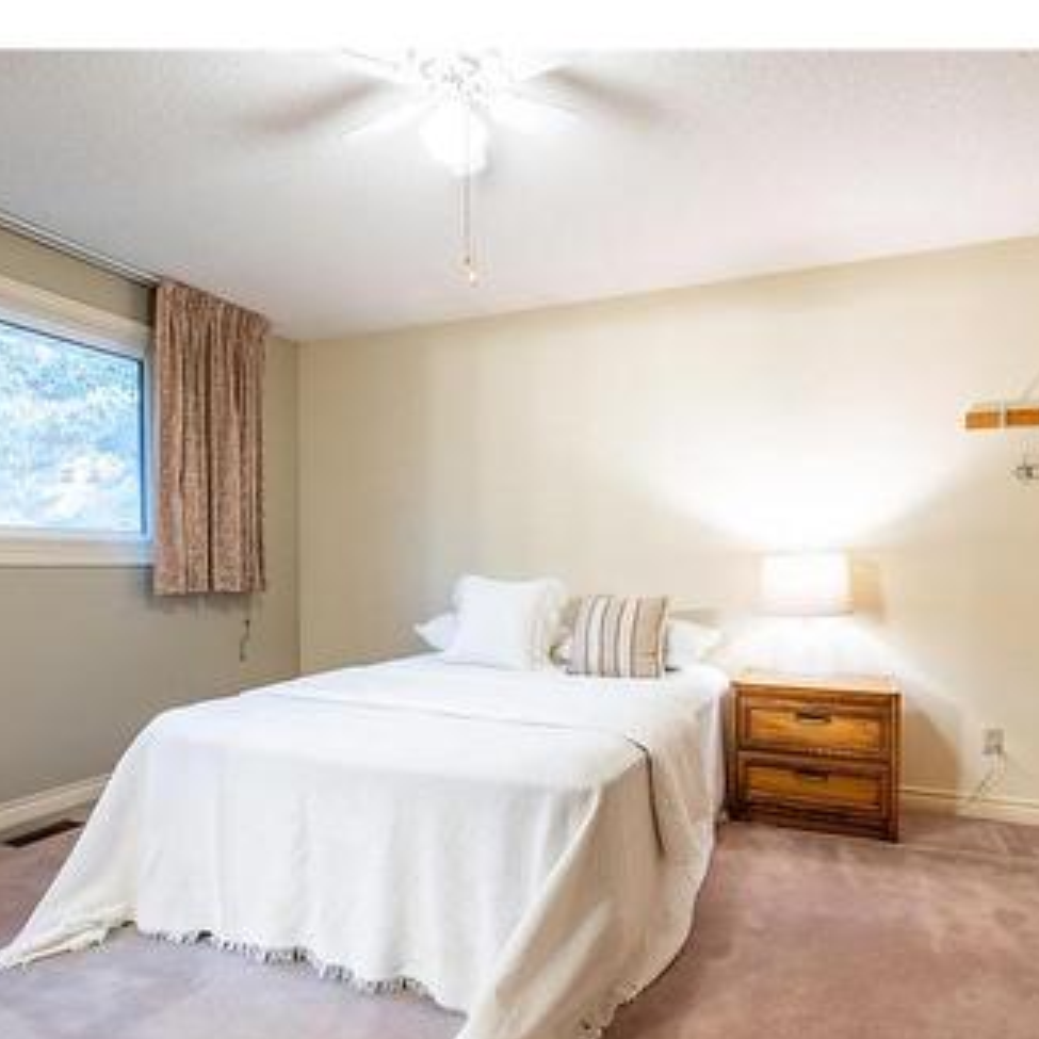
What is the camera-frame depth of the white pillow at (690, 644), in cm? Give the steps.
Edge pixels: (665, 640), (722, 640)
True size across the view ≈ 25.5 cm
Size in pixels = 722 - 665 = 57 px
Focal length ≈ 700 px
Depth = focal length · true size / size in pixels = 700 · 25.5 / 57 = 313.2 cm
